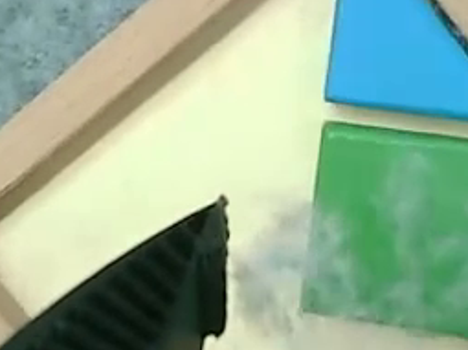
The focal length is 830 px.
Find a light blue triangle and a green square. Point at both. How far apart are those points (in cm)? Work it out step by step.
Light blue triangle: pixel (399, 61), depth: about 14.2 cm
Green square: pixel (402, 253), depth: about 14.2 cm
Gap in the image plane: about 3.3 cm
Depth gap = 14.2 - 14.2 = 0.0 cm
Distance = sqrt(gap in the image plane^2 + depth gap^2) = sqrt(3.3^2 + 0.0^2) = 3.3 cm
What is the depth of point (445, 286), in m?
0.142
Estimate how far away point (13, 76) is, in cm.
16.4
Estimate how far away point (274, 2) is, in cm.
15.1
